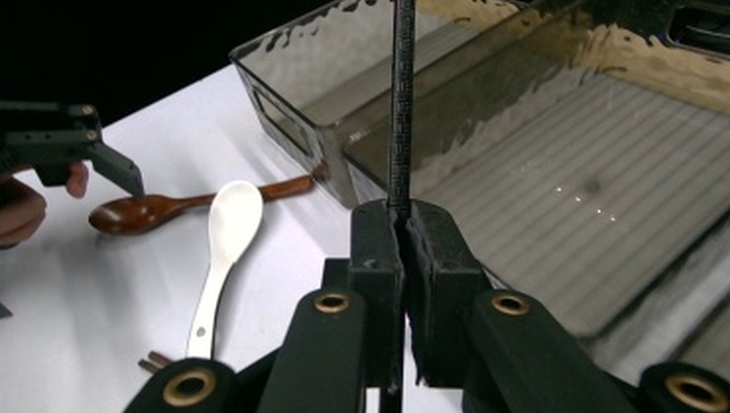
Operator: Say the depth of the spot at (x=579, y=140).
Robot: About 30.5 centimetres.
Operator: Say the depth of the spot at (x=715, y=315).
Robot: About 20.8 centimetres.
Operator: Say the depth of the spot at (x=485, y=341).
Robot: About 6.5 centimetres.
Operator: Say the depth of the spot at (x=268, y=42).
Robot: About 35.9 centimetres.
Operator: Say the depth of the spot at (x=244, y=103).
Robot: About 44.1 centimetres.
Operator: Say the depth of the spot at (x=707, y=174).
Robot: About 26.4 centimetres.
